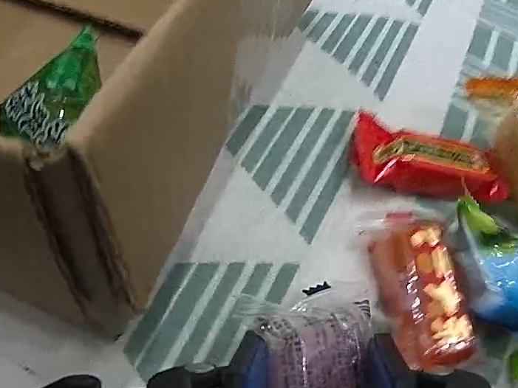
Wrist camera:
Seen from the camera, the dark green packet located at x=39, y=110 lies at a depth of 14.8 cm.
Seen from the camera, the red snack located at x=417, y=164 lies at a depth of 20.7 cm.
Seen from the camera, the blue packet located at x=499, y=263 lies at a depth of 17.8 cm.
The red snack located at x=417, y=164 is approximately 2.4 cm in width.
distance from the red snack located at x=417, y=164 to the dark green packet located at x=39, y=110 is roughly 13.6 cm
